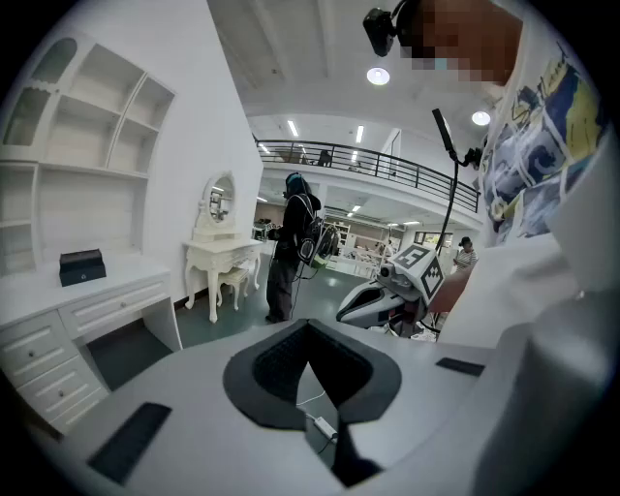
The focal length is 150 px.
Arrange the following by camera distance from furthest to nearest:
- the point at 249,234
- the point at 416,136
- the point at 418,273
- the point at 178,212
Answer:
the point at 416,136
the point at 249,234
the point at 178,212
the point at 418,273

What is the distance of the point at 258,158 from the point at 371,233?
154.03 inches

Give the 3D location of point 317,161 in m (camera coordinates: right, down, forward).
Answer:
(0.268, -2.541, 3.888)

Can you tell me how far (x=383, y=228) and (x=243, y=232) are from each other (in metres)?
4.101

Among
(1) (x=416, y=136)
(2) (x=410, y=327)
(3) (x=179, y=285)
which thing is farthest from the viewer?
(1) (x=416, y=136)

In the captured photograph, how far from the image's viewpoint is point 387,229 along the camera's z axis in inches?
173.74

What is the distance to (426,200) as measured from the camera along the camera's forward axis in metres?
3.329

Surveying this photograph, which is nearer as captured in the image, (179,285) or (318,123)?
(179,285)

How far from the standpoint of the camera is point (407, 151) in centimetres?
317.9

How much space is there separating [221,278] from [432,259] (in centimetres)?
161.4

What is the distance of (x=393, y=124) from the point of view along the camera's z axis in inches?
100.22

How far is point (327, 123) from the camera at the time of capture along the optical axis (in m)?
3.770

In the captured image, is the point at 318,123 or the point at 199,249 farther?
the point at 318,123

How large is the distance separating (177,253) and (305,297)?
177.9 cm

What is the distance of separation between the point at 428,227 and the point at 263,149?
18.148ft

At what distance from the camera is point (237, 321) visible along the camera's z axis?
1437 mm

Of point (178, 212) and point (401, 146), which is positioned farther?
point (401, 146)

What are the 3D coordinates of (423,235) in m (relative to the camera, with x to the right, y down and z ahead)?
(3.606, -0.390, 3.860)

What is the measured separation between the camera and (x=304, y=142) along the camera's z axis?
150.15 inches

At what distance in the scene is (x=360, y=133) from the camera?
371.3 cm

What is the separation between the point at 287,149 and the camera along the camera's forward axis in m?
3.798

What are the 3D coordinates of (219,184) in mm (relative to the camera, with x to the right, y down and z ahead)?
(-1008, -728, 1441)

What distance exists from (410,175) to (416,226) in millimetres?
1695
